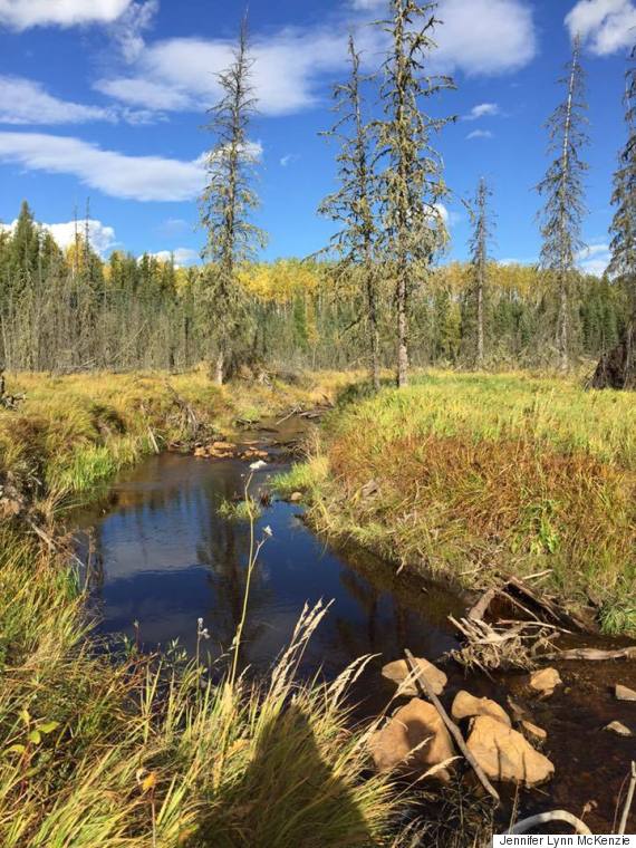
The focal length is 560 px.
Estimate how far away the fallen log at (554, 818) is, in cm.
194.0
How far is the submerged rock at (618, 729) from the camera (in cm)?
424.6
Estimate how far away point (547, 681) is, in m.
4.91
